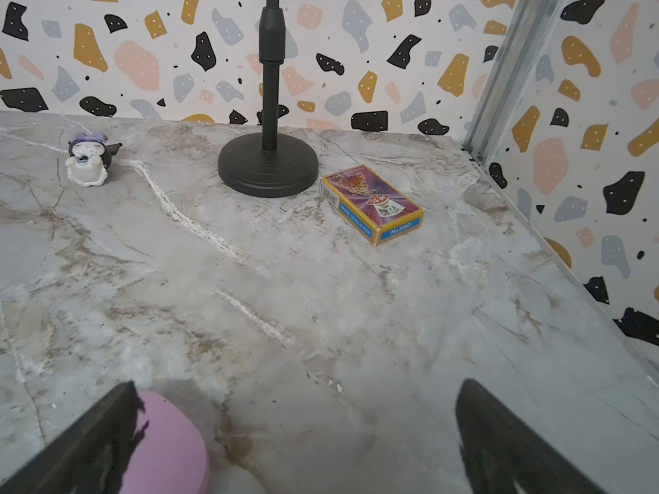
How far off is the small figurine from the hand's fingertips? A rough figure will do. About 31 cm.
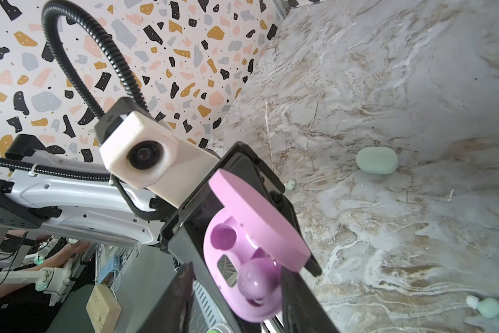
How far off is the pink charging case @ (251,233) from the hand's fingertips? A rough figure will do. About 2 cm.
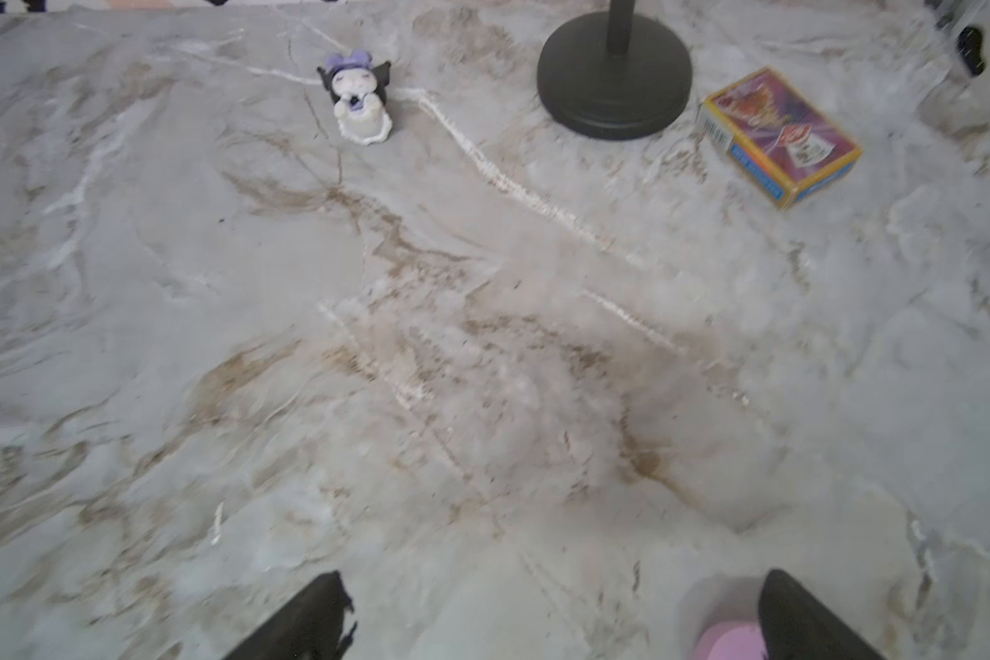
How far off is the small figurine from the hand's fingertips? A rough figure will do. About 32 cm.
